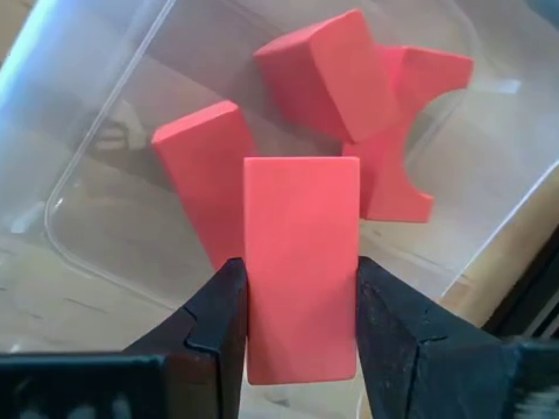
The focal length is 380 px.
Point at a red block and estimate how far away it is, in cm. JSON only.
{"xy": [301, 187], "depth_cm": 9.5}
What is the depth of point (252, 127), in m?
0.16
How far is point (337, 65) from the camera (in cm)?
8.9
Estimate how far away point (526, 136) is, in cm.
18.4
